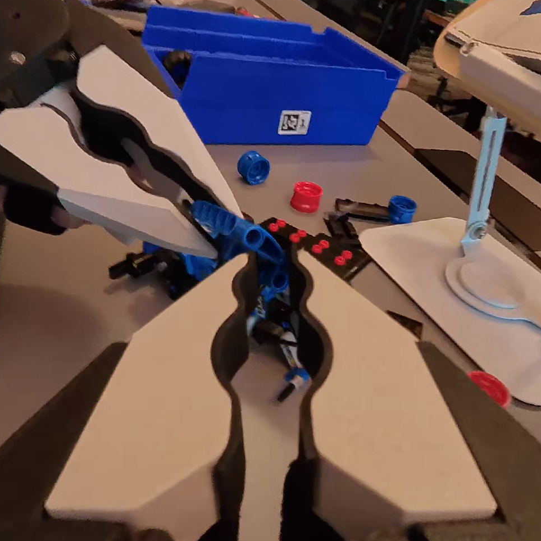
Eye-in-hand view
The real-world distance between the spot at (x=392, y=151) and the blue bin at pixel (x=277, y=91) is approximately 20.6 centimetres.
The blue bin at pixel (x=277, y=91) is at a depth of 54.3 centimetres.
Between the spot at (x=42, y=435) and the spot at (x=392, y=151), the one that comes first in depth is the spot at (x=42, y=435).
Looking through the camera, the spot at (x=149, y=101) is about 19.8 centimetres away.
The depth of the spot at (x=190, y=133) is 19.6 centimetres.
The distance separating the spot at (x=149, y=101) and the spot at (x=298, y=423) is roughly 19.5 centimetres.
The spot at (x=218, y=351) sits 9.2 centimetres from the camera.
